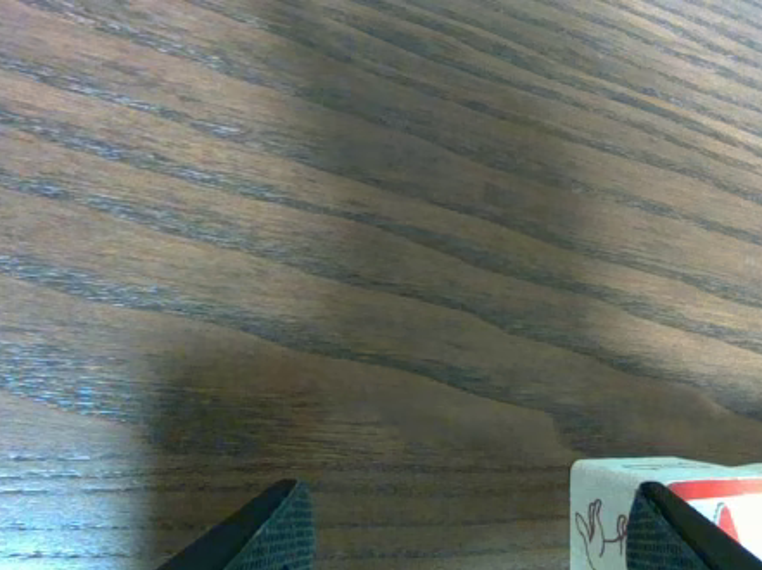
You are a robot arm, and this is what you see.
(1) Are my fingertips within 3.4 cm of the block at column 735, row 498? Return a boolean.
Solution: false
